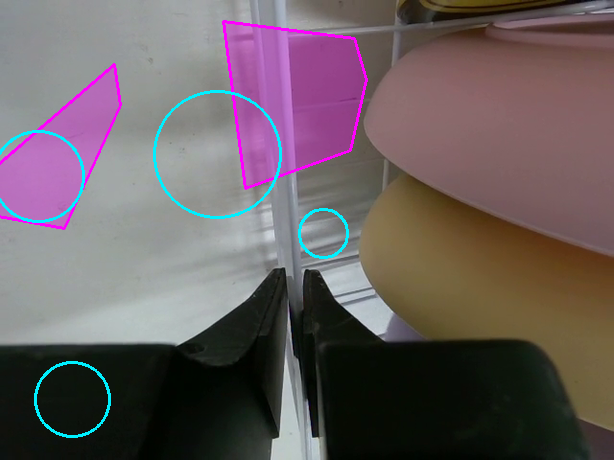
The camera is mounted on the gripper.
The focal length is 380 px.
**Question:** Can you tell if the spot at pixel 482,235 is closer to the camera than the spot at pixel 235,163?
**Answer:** yep

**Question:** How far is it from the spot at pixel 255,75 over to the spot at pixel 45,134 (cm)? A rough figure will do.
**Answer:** Straight line: 9 cm.

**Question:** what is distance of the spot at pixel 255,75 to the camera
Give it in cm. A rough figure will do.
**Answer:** I'd say 17 cm.

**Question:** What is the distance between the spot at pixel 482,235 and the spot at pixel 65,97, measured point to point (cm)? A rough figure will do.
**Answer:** Roughly 17 cm.

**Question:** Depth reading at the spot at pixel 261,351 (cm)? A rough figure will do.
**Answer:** It's 7 cm away.

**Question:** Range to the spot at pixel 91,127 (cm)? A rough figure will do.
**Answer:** The camera is 16 cm from the spot at pixel 91,127.

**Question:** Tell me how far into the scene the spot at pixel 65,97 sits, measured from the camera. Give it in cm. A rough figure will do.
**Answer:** I'd estimate 15 cm.

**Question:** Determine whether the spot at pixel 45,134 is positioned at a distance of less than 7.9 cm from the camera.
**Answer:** nope

